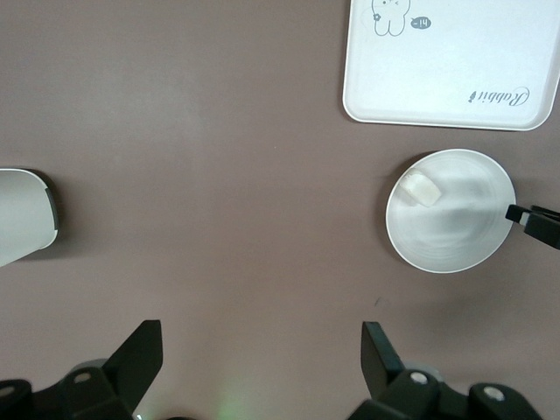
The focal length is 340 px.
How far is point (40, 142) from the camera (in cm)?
53.9
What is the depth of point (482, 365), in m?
0.615
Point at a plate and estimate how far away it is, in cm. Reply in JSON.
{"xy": [448, 236], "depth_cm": 55.4}
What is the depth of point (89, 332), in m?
0.624
